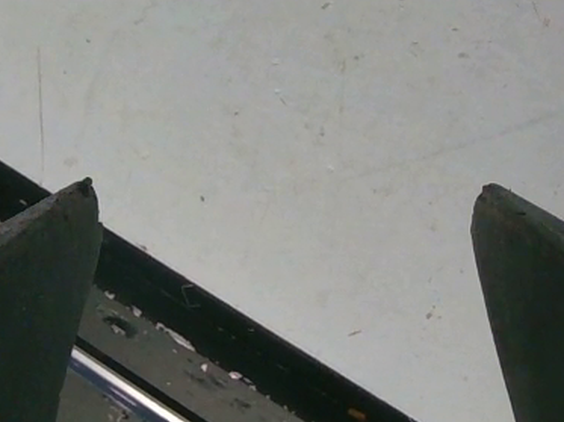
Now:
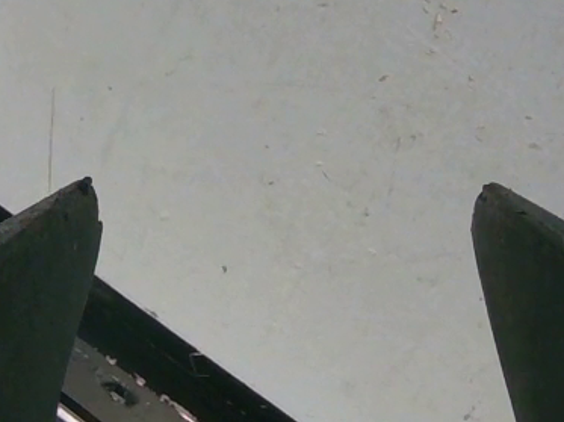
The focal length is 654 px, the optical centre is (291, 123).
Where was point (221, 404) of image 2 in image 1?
[213, 331]
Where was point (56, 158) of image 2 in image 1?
[46, 111]
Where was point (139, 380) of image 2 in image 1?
[136, 311]
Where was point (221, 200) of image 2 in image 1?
[194, 134]
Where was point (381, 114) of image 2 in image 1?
[327, 39]
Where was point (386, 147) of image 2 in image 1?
[333, 70]
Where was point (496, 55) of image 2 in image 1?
out of view
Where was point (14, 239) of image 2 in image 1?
on the gripper
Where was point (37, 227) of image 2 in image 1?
on the gripper
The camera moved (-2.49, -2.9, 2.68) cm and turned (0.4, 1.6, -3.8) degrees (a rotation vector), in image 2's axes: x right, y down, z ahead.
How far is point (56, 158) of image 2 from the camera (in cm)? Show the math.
Match in image 1: (46, 111)
Lens distortion: small
With the camera's turn undone = (46, 111) rotated by (-0.4, -1.6, 3.8) degrees = (26, 98)
Shift in y = 98 - 158 = -60 px
Pixels from centre = 98 - 123 = -25 px
Depth = (focal length * move down - pixels from centre * move ahead) / shift = (654 * (-2.9) - (-25) * 2.68) / (-60) = (-1896.6 - (-67)) / (-60) = -1829.6 / (-60) = 30.5 cm
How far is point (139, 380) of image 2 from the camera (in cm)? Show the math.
Match in image 1: (136, 311)
Lens distortion: small
With the camera's turn undone = (136, 311) rotated by (-0.4, -1.6, 3.8) degrees = (104, 306)
Shift in y = 306 - 380 = -74 px
Pixels from centre = 306 - 123 = 183 px
Depth = (focal length * move down - pixels from centre * move ahead) / shift = (654 * (-2.9) - 183 * 2.68) / (-74) = (-1896.6 - 490.44) / (-74) = -2387.04 / (-74) = 32.3 cm
